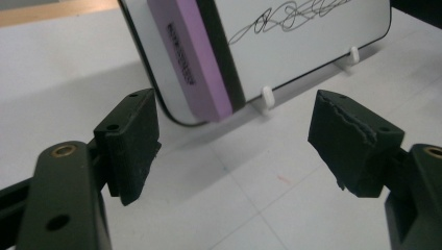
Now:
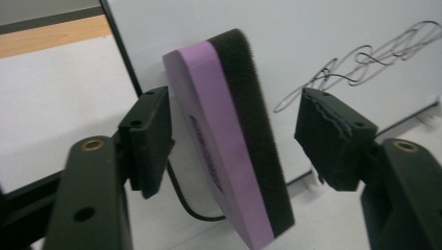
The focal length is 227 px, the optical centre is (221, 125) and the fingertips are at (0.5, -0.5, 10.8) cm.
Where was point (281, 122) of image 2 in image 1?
[238, 54]
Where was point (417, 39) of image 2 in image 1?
[328, 2]
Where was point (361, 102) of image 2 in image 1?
[292, 46]
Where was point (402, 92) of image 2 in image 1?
[323, 41]
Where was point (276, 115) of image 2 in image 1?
[232, 46]
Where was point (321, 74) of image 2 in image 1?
[261, 19]
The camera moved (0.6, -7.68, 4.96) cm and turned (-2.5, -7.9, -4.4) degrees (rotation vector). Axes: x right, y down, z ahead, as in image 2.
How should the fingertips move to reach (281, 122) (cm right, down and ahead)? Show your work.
Match in image 1: (238, 54)
Lens distortion: small
With the camera's turn undone = (238, 54) rotated by (2.5, 7.9, 4.4) degrees = (277, 44)
Parallax in y = 44 - 122 = -78 px
Pixels from centre = 44 - 125 = -81 px
Depth = (focal length · move down - pixels from centre · move ahead) / parallax = (227 · (-7.68) - (-81) · 4.96) / (-78) = (-1743.36 - (-401.76)) / (-78) = -1341.6 / (-78) = 17.2 cm
Right of the camera = (x - centre x) · depth / focal length = (281 - 221) · 17.2 / 227 = 4.5 cm
Down from the camera = (y - centre y) · depth / focal length = (122 - 125) · 17.2 / 227 = -0.2 cm
Offset = (right, down, depth) - fingertips = (4.5, -0.2, 17.2) - (0.5, -0.5, 10.8) = (4.0, 0.3, 6.4) cm
Between the fingers? no
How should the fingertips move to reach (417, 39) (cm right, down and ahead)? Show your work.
Match in image 1: (328, 2)
Lens distortion: small
With the camera's turn undone = (328, 2) rotated by (2.5, 7.9, 4.4) degrees = (384, -11)
Parallax in y = -11 - 39 = -50 px
Pixels from centre = -11 - 125 = -136 px
Depth = (focal length · move down - pixels from centre · move ahead) / parallax = (227 · (-7.68) - (-136) · 4.96) / (-50) = (-1743.36 - (-674.56)) / (-50) = -1068.8 / (-50) = 21.4 cm
Right of the camera ≈ 18.7 cm
Down from the camera ≈ -8.2 cm
Offset = (right, down, depth) - fingertips = (18.7, -8.2, 21.4) - (0.5, -0.5, 10.8) = (18.2, -7.7, 10.6) cm
Between the fingers? no
